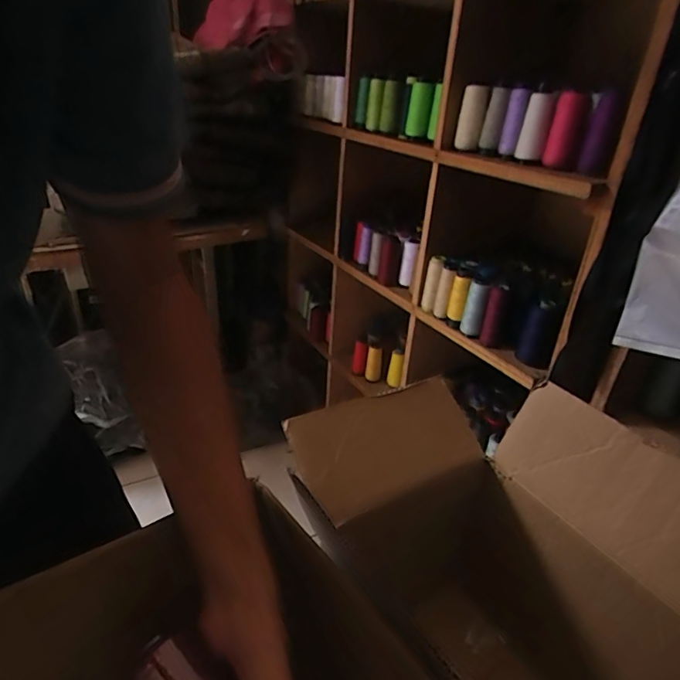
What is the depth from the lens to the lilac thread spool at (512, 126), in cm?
76.2
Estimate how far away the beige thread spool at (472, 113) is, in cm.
82.7
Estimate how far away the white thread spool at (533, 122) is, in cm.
73.7
